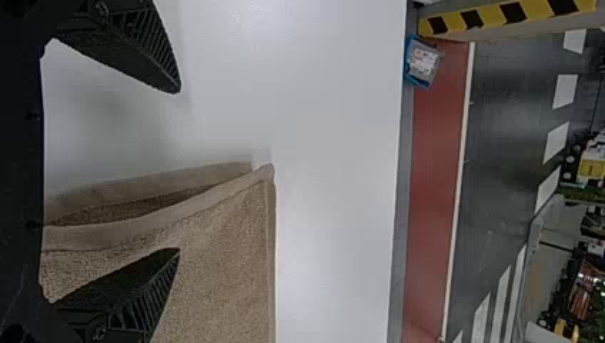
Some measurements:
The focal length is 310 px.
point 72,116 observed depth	16.9 cm
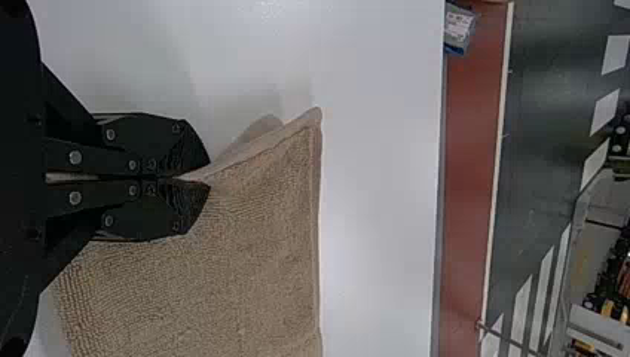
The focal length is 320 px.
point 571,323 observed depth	598.0 cm
